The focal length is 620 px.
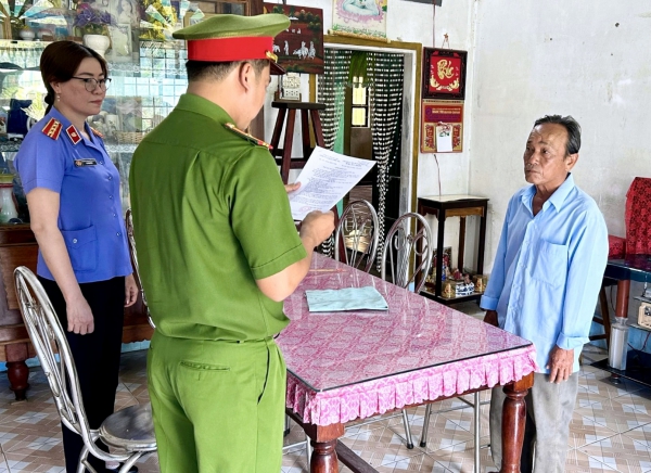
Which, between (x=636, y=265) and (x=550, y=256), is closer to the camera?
(x=550, y=256)

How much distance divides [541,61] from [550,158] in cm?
295

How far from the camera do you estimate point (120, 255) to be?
2.23 metres

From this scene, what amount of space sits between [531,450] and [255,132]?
2626 mm

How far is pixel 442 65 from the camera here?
510 centimetres

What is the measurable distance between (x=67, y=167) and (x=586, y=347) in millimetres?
3530

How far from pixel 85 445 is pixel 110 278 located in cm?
62

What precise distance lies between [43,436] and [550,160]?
99.9 inches

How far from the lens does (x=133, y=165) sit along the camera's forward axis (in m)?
1.30

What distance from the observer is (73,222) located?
2.09 metres

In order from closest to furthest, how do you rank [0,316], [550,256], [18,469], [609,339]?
1. [550,256]
2. [18,469]
3. [0,316]
4. [609,339]

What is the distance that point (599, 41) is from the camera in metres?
4.18

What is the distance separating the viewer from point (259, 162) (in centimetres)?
112

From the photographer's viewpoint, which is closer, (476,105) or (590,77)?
(590,77)

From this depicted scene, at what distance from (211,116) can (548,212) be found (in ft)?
4.20

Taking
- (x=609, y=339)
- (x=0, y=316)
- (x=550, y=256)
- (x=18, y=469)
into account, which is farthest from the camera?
(x=609, y=339)

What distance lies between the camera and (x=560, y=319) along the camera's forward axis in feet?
6.58

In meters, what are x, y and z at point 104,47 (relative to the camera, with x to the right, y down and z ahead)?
(-1.29, -1.11, 3.60)

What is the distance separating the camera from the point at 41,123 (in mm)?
2053

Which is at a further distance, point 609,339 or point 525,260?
point 609,339

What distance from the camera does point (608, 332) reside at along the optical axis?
3.85 m

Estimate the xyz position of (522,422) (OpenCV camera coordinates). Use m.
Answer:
(0.61, 0.58, 1.91)

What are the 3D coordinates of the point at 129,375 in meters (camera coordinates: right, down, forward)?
(-1.15, 0.82, 3.61)
